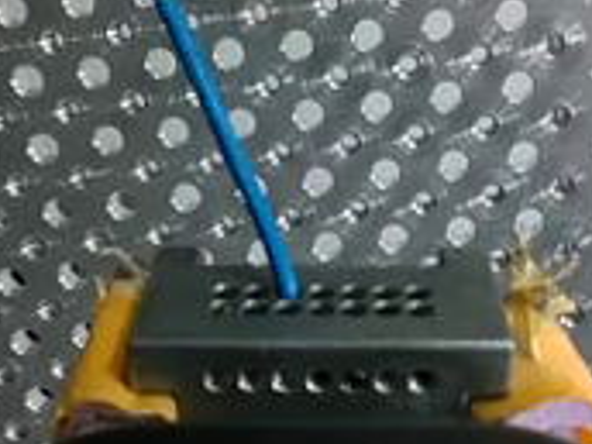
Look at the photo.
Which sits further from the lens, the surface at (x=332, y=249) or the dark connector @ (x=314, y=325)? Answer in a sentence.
The farther one is the surface at (x=332, y=249).

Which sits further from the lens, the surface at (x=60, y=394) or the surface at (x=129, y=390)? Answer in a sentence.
The farther one is the surface at (x=60, y=394).

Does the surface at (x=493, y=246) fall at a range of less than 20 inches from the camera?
yes

